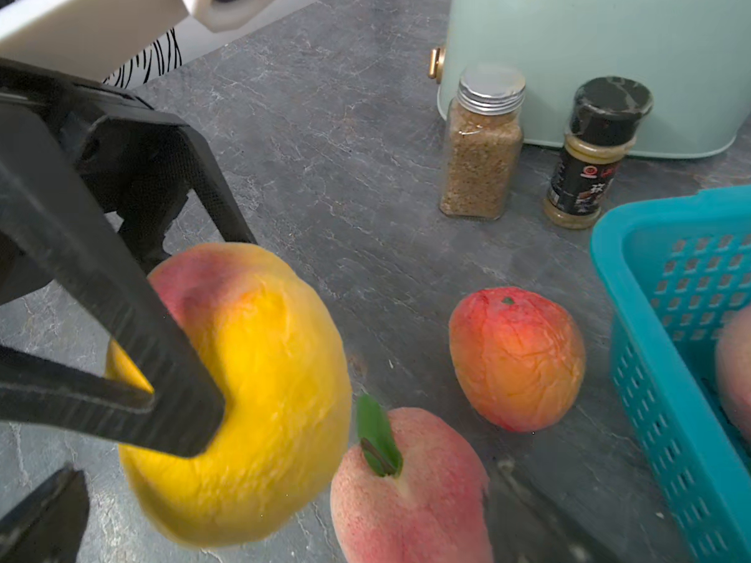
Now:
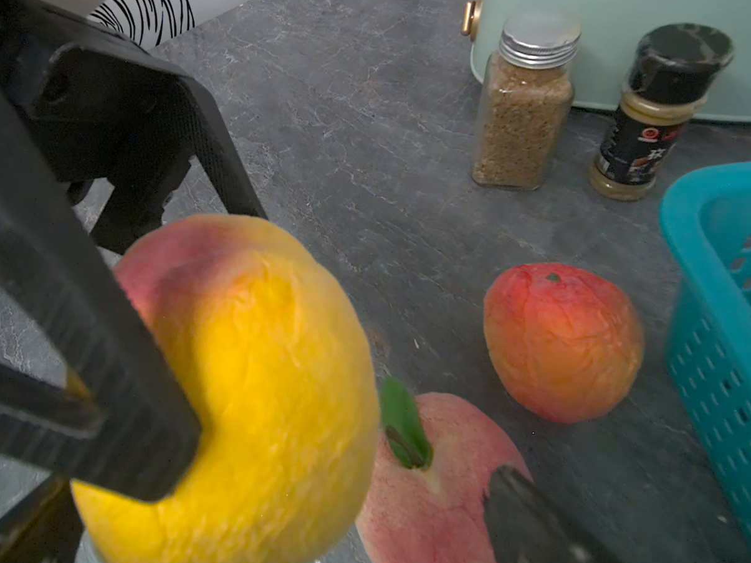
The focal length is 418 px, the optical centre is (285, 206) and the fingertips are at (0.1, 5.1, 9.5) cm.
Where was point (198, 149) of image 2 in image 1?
[197, 188]
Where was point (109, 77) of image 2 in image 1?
[126, 135]
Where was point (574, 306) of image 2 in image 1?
[523, 325]
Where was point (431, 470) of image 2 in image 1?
[401, 477]
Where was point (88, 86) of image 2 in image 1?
[111, 145]
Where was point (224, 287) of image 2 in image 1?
[234, 301]
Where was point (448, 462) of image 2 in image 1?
[415, 468]
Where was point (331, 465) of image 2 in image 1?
[316, 426]
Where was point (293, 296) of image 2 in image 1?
[284, 306]
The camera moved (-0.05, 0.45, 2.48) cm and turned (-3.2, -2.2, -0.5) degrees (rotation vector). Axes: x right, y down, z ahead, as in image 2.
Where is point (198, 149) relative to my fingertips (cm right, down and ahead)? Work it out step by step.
Match in image 1: (197, 188)
Lens distortion: small, but non-square pixels can throw off triangulation
Estimated depth ≈ 14.3 cm
Right of the camera ≈ -3.0 cm
Down from the camera ≈ -1.8 cm
Offset = (right, down, depth) − fingertips = (-3.0, -1.8, 14.3) − (0.1, 5.1, 9.5) = (-3.1, -6.9, 4.8) cm
If I closed now, would that point be between the fingertips? no
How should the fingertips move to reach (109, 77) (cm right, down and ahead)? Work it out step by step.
Match in image 1: (126, 135)
Lens distortion: small, but non-square pixels can throw off triangulation
Estimated depth ≈ 11.4 cm
Right of the camera ≈ -4.8 cm
Down from the camera ≈ -3.3 cm
Offset = (right, down, depth) − fingertips = (-4.8, -3.3, 11.4) − (0.1, 5.1, 9.5) = (-4.9, -8.4, 1.9) cm
If I closed now, would that point be between the fingertips? no
